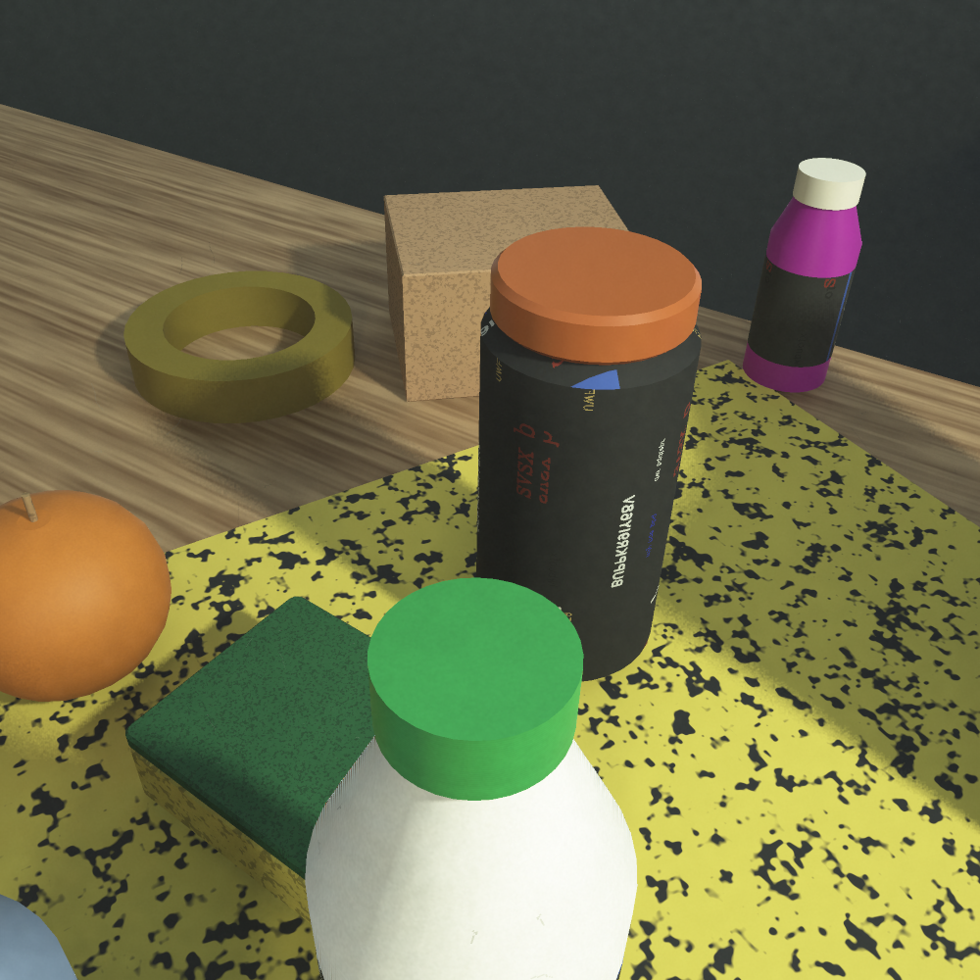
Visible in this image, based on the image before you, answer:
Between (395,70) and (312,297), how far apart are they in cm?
270.6

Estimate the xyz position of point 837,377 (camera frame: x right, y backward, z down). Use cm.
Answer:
(18.2, -52.1, -5.9)

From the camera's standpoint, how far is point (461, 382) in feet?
1.614

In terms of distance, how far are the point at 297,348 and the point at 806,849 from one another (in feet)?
1.047

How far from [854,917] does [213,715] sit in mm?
198

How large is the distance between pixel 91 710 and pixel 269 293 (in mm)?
269

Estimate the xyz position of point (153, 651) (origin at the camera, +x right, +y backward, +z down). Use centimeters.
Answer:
(-12.2, -36.1, 5.9)

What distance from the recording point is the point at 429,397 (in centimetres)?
49.4

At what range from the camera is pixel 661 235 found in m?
2.087

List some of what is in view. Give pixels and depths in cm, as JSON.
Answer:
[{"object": "bottle", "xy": [806, 278], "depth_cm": 46.8}]

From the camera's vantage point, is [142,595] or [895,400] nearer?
[142,595]

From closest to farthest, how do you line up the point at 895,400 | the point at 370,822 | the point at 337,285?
the point at 370,822 < the point at 895,400 < the point at 337,285

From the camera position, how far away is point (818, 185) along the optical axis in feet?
1.469

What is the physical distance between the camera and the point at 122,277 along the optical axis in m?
0.592

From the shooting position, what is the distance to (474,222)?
0.497 m

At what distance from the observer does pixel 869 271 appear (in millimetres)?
1974

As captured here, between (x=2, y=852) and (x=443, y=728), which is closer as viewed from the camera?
(x=443, y=728)

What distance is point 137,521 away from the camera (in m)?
0.338
